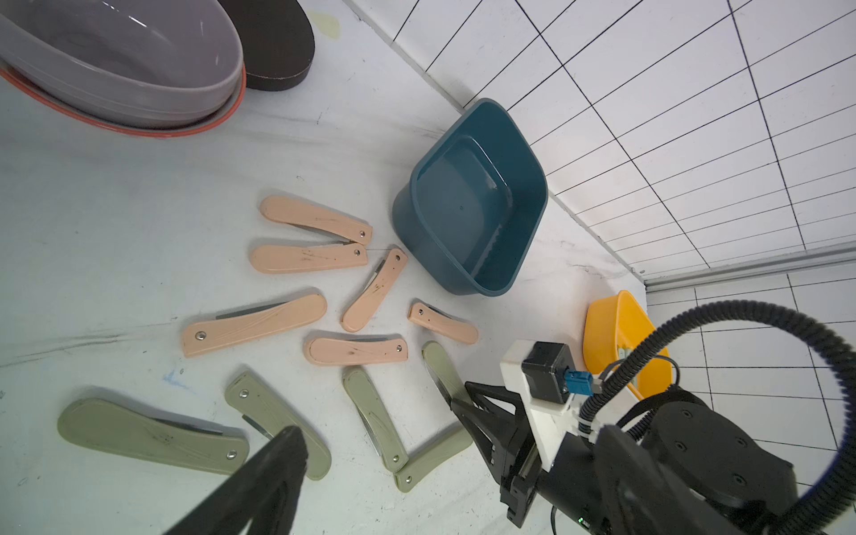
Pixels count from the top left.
- What's the left-right and up-down distance between where the gripper is pointing and the bowl at (144, 62)? Tell me briefly.
- That's 8.0 in to the left and 4.5 in up.
